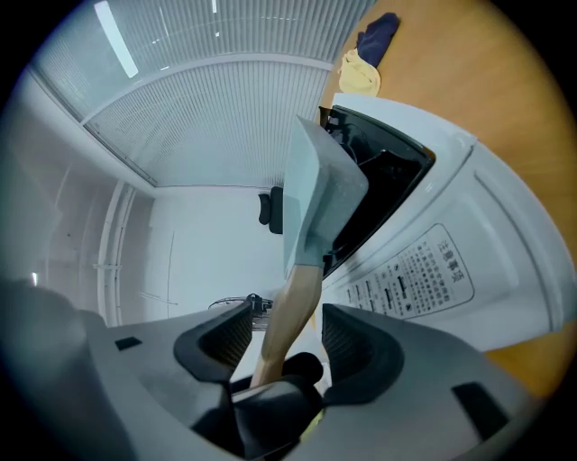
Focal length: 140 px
Find the distance between point (217, 206) and point (268, 177). Measure in meters.
0.59 metres.
From where this photo was taken, how far away is point (268, 177), in meters?
1.10 metres.
distance from camera to point (275, 202), in meters?
1.21 metres.
Judging from the image, how far is point (261, 237) from point (233, 158), in meters?
0.73 metres.
Compared with point (233, 158), is point (219, 236) closer to the camera?
Nope.
What is the distance between the camera and point (261, 237), in meters?
1.28 metres.
Say the depth of point (217, 206). Measure in meters.
1.25 metres.
What is the true 3D distance from point (242, 112) to point (219, 236), in meters?
1.05 metres.
